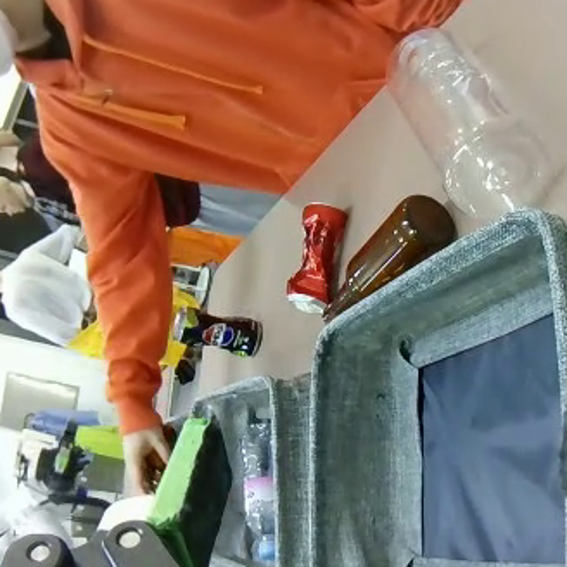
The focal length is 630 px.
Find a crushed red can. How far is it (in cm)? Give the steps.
Pixel: (324, 222)
Opposite edges: (305, 309), (326, 204)
Size in pixels = √((326 - 305)² + (309 - 204)²) = 107 px
Physical size ≈ 12.5 cm
Distance = focal length · physical size / size in pixels = 630 · 12.5 / 107 = 73.6 cm
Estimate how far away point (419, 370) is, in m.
0.524
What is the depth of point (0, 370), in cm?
547.0
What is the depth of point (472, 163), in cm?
52.6
